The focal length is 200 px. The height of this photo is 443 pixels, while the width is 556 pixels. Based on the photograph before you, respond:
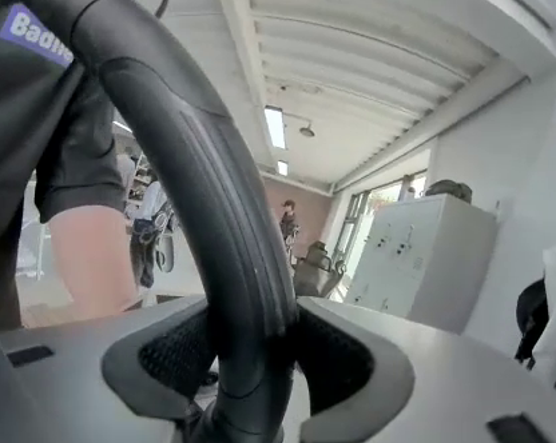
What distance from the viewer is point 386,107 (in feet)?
5.931

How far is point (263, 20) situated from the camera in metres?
1.133

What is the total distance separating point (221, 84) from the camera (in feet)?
7.348

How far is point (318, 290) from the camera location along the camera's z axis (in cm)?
245.1

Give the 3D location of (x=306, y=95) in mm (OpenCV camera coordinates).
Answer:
(353, -1446, 2063)

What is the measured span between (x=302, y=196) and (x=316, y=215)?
571 millimetres

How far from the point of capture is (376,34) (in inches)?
39.47

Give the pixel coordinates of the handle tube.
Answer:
[199, 175]

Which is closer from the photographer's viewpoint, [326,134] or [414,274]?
[414,274]

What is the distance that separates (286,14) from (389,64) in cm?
89.9

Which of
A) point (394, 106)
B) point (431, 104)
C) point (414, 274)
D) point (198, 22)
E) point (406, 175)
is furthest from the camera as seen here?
point (406, 175)

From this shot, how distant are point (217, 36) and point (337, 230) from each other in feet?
13.903

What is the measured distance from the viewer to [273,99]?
234.1cm

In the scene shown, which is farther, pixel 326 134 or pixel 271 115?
pixel 326 134

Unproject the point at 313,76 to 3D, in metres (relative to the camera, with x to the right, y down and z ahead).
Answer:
(0.377, -1.427, 1.706)

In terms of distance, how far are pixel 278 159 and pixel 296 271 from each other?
2961mm

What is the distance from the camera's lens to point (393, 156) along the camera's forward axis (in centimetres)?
244.4

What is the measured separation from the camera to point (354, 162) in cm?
366.9
